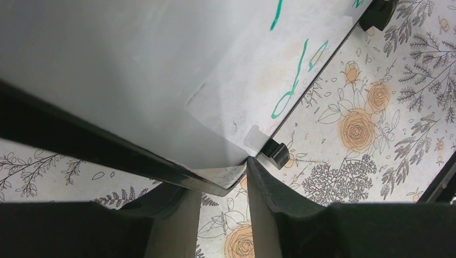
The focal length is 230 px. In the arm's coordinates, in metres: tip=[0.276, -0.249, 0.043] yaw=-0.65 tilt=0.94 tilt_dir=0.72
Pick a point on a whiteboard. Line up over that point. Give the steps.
Whiteboard: pixel (185, 73)
Where the gripper would land: (225, 160)
Offset right in the image ≈ -0.034 m
Offset up in the image ≈ 0.027 m
Image right, in the arm's axes = (cos(yaw), sin(yaw)) = (cos(-0.65), sin(-0.65)) = (0.796, -0.605)
Image up, in the arm's axes = (-sin(yaw), cos(yaw)) = (0.605, 0.796)
Move = offset right * image right + offset up * image up = -0.034 * (0.796, -0.605) + 0.027 * (0.605, 0.796) = (-0.011, 0.042) m
Goal = tip + move = (0.276, -0.249) + (-0.011, 0.042) = (0.265, -0.207) m
Distance to move = sqrt((-0.011)^2 + 0.042^2) = 0.043 m
Lined up before moving (within 0.02 m)? 0.043 >= 0.02, so no
